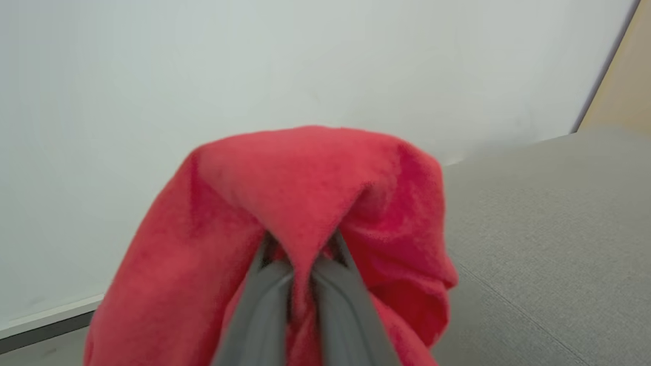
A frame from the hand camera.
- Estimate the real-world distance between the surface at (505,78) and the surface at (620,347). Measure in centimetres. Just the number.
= 90.0
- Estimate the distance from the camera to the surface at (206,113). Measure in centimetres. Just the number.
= 62.7
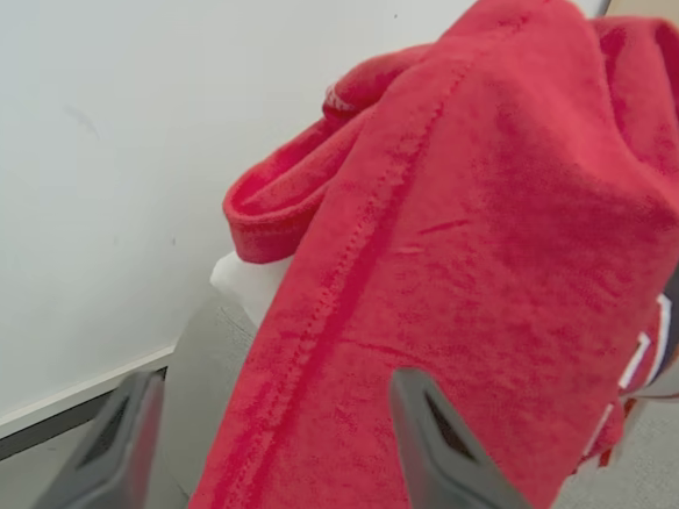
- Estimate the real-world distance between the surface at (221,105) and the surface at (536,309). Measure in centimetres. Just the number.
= 67.2
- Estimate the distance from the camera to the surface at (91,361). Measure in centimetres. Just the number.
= 74.2
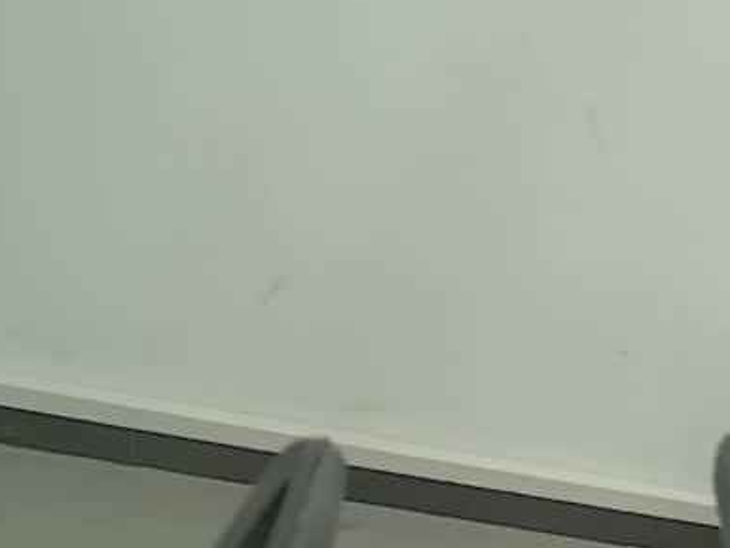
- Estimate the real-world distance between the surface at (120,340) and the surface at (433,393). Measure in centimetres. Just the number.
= 25.3
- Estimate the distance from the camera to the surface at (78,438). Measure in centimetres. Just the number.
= 81.4
